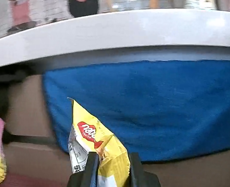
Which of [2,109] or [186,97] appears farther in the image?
[2,109]

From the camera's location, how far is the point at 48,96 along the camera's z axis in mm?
311

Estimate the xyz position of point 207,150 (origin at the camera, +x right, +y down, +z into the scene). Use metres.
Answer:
(0.165, 0.097, 0.287)

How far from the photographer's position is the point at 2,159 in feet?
0.536

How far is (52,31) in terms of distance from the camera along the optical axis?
269mm

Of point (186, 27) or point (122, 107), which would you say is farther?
point (122, 107)

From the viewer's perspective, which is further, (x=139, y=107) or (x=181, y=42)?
(x=139, y=107)

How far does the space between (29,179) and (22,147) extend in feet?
0.292

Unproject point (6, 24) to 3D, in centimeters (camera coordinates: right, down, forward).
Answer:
(-63.9, -42.5, 91.3)

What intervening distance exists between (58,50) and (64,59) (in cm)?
3.2

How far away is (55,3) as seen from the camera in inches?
32.84

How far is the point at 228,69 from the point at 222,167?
0.197 metres

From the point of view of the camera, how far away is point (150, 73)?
0.274 m

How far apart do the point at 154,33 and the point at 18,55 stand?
9.05 inches

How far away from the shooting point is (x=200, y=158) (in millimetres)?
305

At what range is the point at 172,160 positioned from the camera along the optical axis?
0.314 metres

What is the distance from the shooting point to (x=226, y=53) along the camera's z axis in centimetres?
25.6

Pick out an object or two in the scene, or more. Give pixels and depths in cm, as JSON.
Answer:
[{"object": "yellow wrapper", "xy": [111, 164], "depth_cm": 9.8}, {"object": "desk", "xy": [84, 41], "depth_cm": 26.6}]
